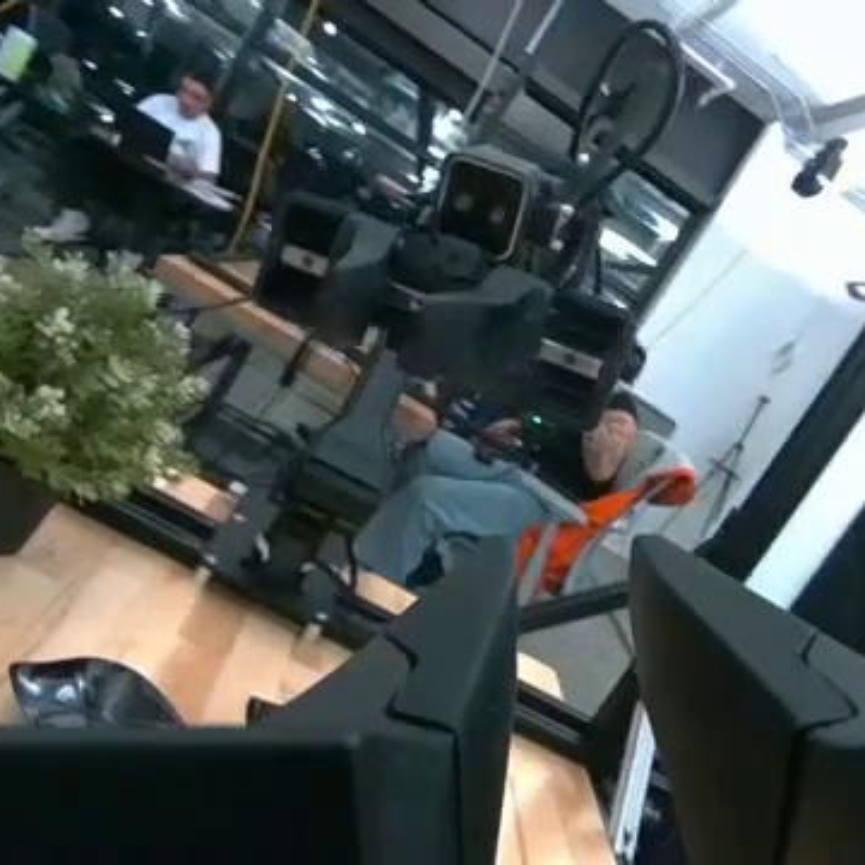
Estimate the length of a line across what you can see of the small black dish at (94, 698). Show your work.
Real span ≈ 8.0 cm
Edges: (13, 691), (159, 691)
Apparent span = 159 - 13 = 146 px
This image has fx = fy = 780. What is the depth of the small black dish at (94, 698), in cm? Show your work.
Distance = focal length * real span / apparent span = 780 * 8.0 / 146 = 42.7 cm
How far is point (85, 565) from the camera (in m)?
0.61
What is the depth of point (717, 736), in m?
0.07
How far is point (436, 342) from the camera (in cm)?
34.9
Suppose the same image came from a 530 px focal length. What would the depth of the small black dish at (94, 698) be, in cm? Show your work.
Distance = focal length * real span / apparent span = 530 * 8.0 / 146 = 29.0 cm
